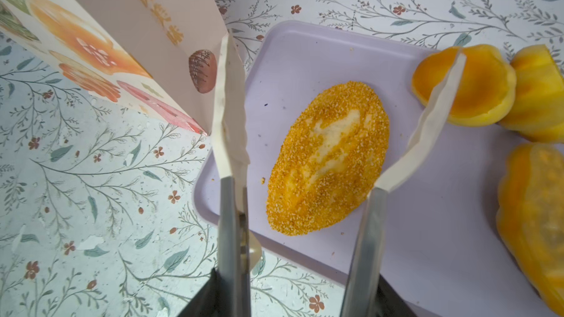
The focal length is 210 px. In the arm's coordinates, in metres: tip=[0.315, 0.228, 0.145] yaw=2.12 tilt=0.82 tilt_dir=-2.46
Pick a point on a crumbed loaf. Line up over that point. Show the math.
Crumbed loaf: at (327, 162)
Going straight down, the gripper lands at: (313, 261)
Gap right in the image ≈ 0.018 m
Gap up in the image ≈ 0.076 m
Image right, in the arm's axes = (cos(yaw), sin(yaw)) = (cos(2.12), sin(2.12)) = (-0.522, 0.853)
Image up, in the arm's axes = (-sin(yaw), cos(yaw)) = (-0.853, -0.522)
Move = gap right * image right + gap up * image up = 0.018 * (-0.522, 0.853) + 0.076 * (-0.853, -0.522) = (-0.074, -0.024) m
New position = tip + move = (0.315, 0.228) + (-0.074, -0.024) = (0.241, 0.204) m
Distance to move = sqrt((-0.074)^2 + (-0.024)^2) = 0.078 m
Lined up already (within 0.02 m)? 0.078 >= 0.02, so no
